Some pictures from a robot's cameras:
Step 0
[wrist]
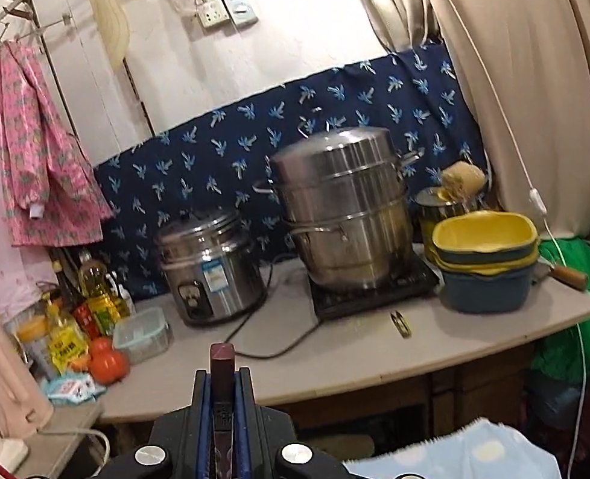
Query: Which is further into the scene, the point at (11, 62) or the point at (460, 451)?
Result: the point at (11, 62)
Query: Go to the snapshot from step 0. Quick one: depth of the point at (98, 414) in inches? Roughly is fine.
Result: 25 inches
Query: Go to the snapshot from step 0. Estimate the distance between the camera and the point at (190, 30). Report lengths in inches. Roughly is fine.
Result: 42 inches
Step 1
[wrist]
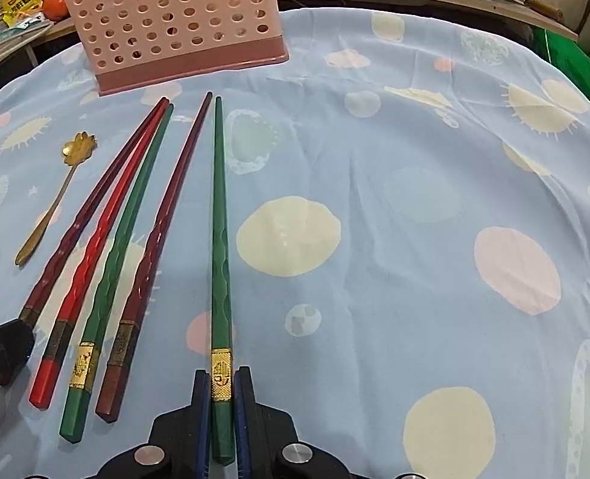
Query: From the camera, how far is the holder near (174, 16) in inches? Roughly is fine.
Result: 11 inches
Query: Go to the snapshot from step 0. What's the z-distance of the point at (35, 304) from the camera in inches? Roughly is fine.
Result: 38 inches
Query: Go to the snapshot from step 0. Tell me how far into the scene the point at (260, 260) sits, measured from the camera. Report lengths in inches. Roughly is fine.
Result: 48 inches
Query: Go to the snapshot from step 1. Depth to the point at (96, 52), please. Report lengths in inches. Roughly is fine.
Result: 11 inches
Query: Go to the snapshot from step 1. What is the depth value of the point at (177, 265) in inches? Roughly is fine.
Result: 6 inches
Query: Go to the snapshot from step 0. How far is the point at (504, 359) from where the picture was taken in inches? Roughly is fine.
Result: 28 inches
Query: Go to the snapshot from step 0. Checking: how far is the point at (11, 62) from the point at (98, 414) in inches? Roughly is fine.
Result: 44 inches
